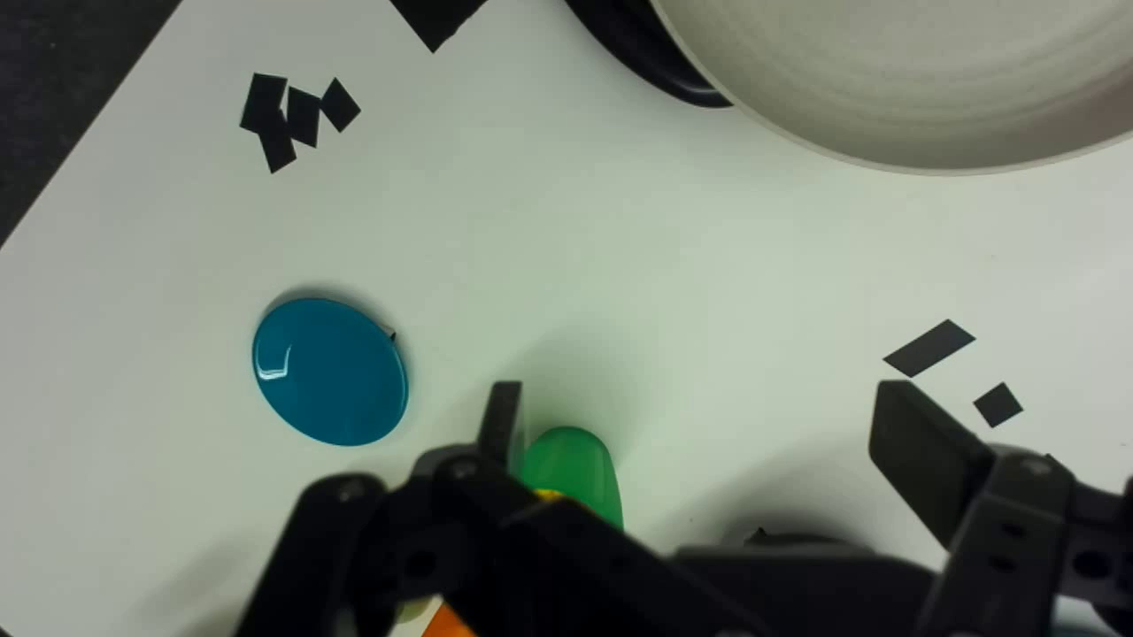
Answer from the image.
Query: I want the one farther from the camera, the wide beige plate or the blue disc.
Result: the blue disc
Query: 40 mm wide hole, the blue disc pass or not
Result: no
